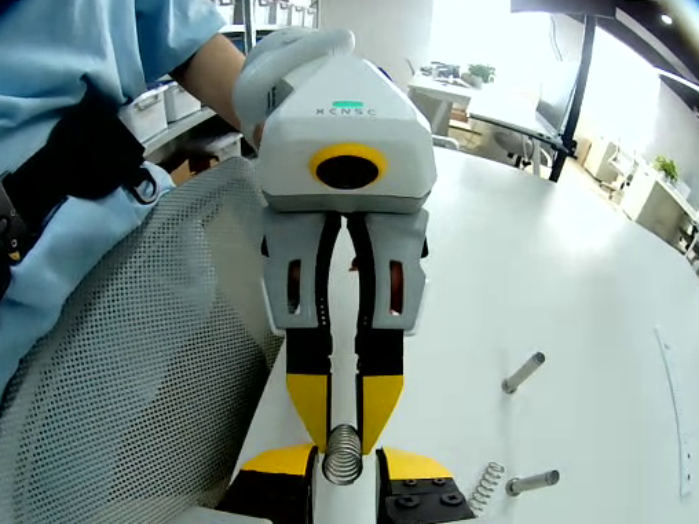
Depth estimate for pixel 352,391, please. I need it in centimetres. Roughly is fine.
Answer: 23cm
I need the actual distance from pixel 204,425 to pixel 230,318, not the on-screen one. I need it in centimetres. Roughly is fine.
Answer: 11cm
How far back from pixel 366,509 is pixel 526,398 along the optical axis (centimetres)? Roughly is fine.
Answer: 7cm
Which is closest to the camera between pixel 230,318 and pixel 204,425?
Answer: pixel 204,425
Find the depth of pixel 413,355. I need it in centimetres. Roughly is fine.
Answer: 26cm
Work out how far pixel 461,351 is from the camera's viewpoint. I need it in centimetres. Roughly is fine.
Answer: 26cm
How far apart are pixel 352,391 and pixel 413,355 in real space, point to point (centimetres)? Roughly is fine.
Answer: 7cm
